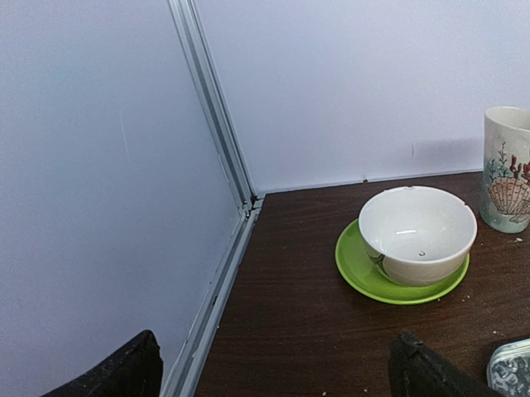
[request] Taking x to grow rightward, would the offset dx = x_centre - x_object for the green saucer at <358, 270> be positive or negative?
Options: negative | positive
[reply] negative
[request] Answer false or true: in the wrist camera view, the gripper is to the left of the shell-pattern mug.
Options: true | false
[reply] true
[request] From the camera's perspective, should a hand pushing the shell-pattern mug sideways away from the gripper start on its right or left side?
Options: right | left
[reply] left
